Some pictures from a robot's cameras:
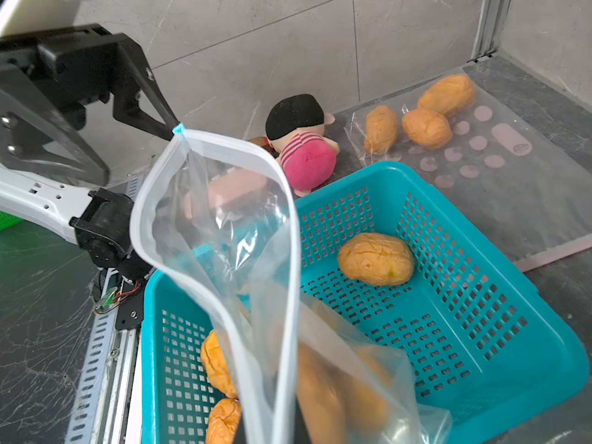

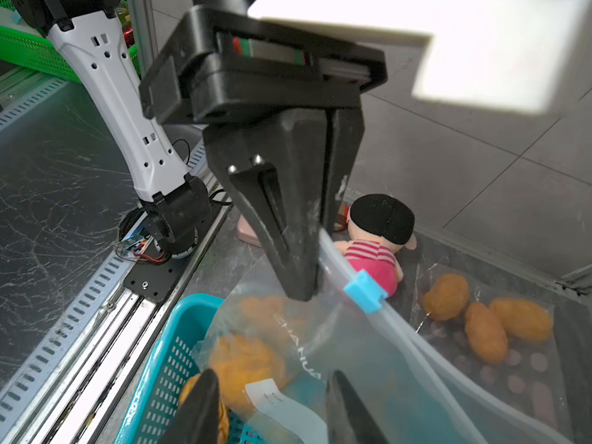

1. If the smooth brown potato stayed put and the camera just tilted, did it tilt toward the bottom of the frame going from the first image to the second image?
No
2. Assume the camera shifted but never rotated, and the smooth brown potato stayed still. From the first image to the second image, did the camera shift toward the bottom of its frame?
No
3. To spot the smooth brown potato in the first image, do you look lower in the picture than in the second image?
No
